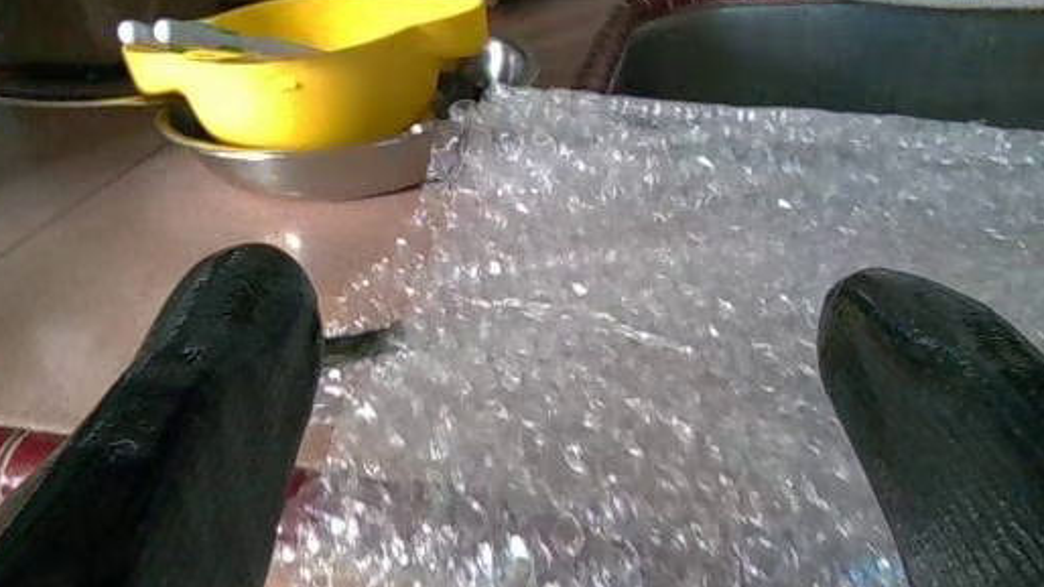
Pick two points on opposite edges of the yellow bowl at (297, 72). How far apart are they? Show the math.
Actual size ≈ 13.3 cm
Endpoints: (138, 88), (473, 55)
Size in the image = √((473 - 138)² + (88 - 55)²) = 337 px
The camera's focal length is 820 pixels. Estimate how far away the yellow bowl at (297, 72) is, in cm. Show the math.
Distance = focal length × actual size / size in the image = 820 × 13.3 / 337 = 32.4 cm
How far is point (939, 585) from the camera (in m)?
0.077
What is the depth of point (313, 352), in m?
0.099
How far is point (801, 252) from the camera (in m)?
0.211
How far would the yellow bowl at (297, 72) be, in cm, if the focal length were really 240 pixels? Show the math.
Distance = focal length × actual size / size in the image = 240 × 13.3 / 337 = 9.5 cm
